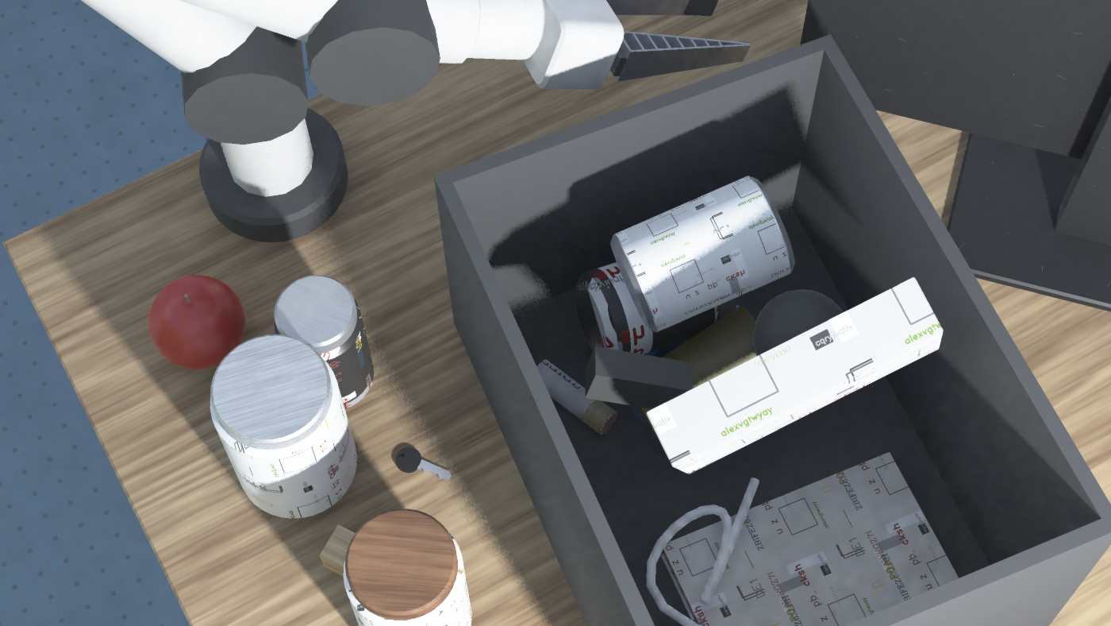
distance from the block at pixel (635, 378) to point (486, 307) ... 0.1 metres
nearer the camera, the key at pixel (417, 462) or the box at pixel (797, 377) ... The box
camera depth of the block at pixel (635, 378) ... 1.2 metres
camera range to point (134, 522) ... 2.1 metres
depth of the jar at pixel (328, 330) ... 1.3 metres
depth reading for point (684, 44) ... 1.3 metres
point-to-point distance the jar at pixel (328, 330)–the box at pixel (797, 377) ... 0.4 metres
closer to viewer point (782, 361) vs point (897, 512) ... Point (782, 361)
